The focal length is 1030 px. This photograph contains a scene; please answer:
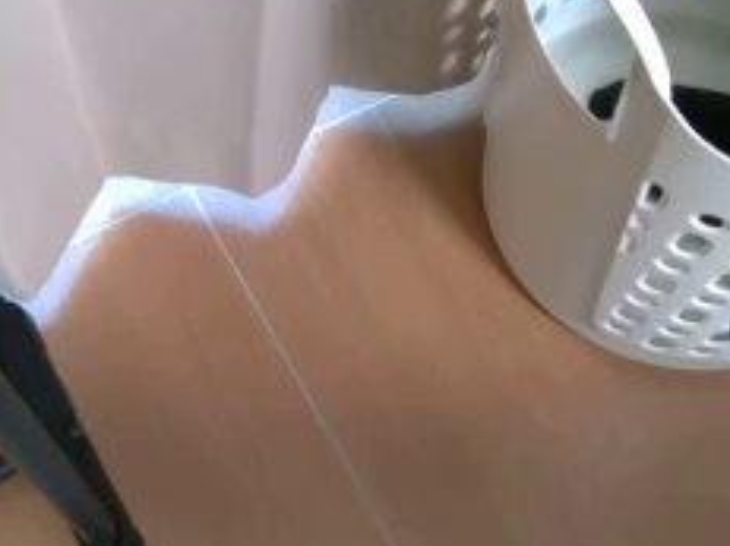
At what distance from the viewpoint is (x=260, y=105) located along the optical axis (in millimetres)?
720

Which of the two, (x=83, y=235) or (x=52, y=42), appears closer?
(x=52, y=42)

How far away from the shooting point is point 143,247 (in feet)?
2.779

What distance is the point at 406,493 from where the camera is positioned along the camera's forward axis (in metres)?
0.772

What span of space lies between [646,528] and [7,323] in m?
0.504

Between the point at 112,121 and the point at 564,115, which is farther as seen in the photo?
the point at 112,121

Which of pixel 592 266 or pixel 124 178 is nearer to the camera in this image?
pixel 592 266

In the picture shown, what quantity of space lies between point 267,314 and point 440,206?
0.175 metres

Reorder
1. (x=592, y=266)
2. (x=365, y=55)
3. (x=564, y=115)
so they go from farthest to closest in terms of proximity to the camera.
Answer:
(x=365, y=55) > (x=592, y=266) > (x=564, y=115)

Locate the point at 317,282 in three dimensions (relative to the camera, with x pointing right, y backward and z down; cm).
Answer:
(-4.0, -84.3, 0.7)

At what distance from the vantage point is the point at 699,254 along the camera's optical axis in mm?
602

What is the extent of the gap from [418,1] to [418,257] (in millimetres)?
203

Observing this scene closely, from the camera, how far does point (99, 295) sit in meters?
0.826

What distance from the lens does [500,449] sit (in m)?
0.793

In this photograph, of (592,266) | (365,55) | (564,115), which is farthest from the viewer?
(365,55)

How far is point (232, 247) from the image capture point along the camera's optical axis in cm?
85.3

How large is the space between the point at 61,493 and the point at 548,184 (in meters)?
0.357

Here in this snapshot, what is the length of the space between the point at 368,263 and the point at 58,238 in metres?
0.247

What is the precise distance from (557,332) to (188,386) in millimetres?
295

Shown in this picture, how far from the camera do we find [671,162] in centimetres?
52.9

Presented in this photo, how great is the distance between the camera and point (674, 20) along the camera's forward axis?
3.005ft

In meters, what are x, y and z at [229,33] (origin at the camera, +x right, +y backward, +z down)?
(-0.086, -0.646, -0.149)

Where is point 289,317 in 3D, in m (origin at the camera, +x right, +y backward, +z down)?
(-0.062, -0.828, 0.035)
